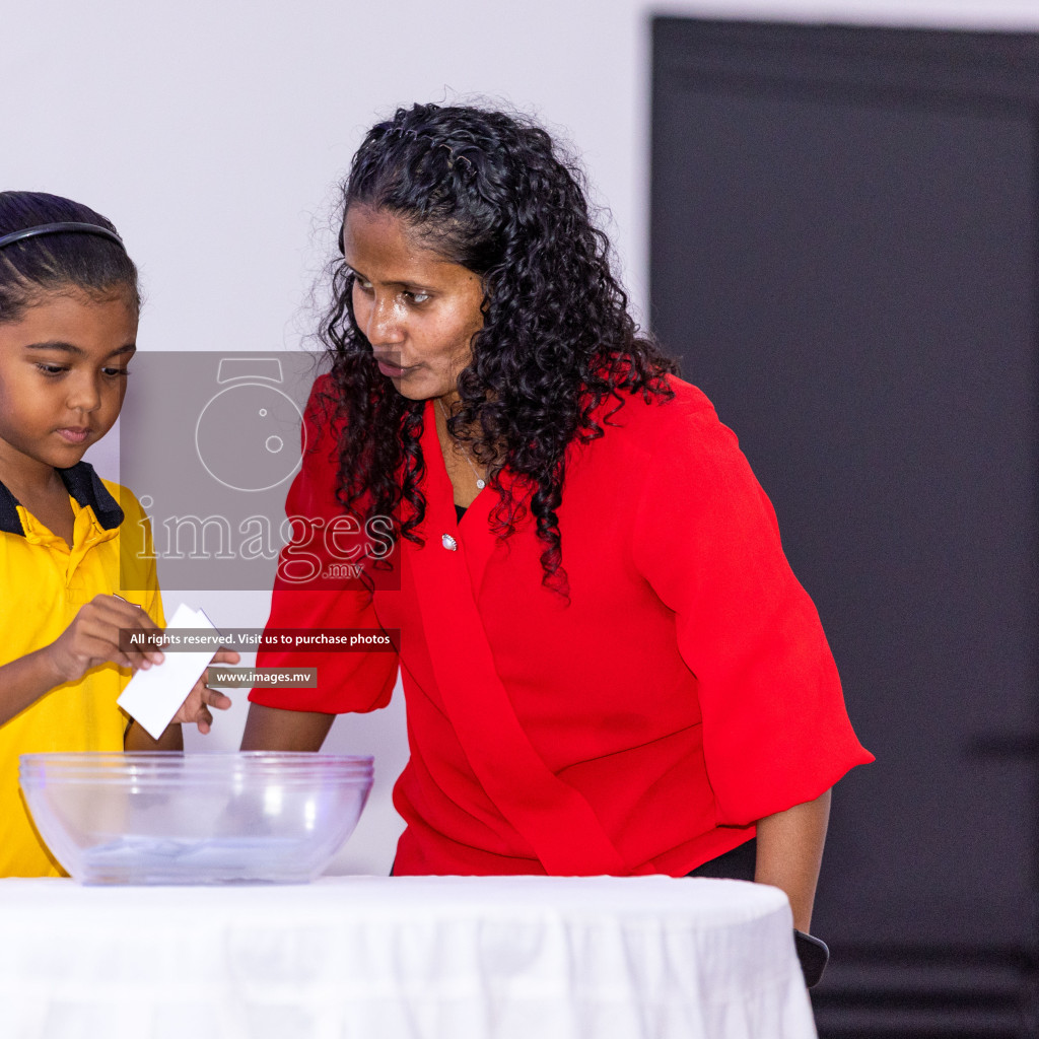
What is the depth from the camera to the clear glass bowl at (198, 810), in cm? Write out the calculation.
Opposite edges: (23, 791), (370, 791)
Actual size across the view ≈ 27.3 cm
Apparent size = 370 - 23 = 347 px
Focal length ≈ 6590 px
Distance = focal length · actual size / apparent size = 6590 · 27.3 / 347 = 518.5 cm
